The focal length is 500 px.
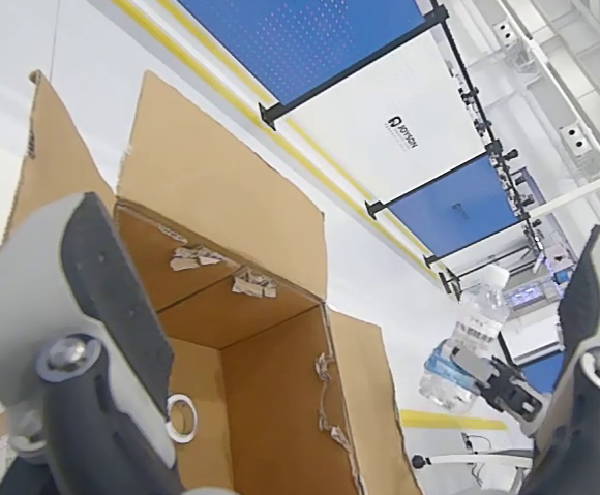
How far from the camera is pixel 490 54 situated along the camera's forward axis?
27.054 ft

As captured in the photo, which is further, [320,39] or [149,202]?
[320,39]

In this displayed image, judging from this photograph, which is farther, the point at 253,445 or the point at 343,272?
the point at 343,272

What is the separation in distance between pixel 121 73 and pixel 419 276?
3478 millimetres

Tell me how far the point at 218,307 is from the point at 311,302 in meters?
0.105

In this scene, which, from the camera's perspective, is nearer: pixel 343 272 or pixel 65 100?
pixel 65 100

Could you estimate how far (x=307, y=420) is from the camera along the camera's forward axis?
1.855ft

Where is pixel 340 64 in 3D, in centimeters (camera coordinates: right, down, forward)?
(22.4, -100.1, 262.2)

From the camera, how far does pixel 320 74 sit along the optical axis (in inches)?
105.07

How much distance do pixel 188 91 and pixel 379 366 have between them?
1868 mm

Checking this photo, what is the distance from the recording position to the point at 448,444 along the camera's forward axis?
129.43 inches

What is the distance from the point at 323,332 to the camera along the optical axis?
58.3 cm

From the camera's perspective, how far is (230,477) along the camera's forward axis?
59.0 cm

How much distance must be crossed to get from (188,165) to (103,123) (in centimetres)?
134.8

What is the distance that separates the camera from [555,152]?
26.150ft

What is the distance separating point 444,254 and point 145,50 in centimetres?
367.3

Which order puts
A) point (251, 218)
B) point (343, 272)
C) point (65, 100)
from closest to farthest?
1. point (251, 218)
2. point (65, 100)
3. point (343, 272)

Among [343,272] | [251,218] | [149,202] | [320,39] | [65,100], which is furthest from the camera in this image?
[343,272]

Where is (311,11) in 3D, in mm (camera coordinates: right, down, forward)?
(56, -1143, 2310)

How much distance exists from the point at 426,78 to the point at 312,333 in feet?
8.448

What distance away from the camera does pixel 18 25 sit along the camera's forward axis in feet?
4.825

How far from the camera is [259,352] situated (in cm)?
63.3

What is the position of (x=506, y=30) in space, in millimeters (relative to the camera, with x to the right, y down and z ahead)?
(3729, -3938, 8335)
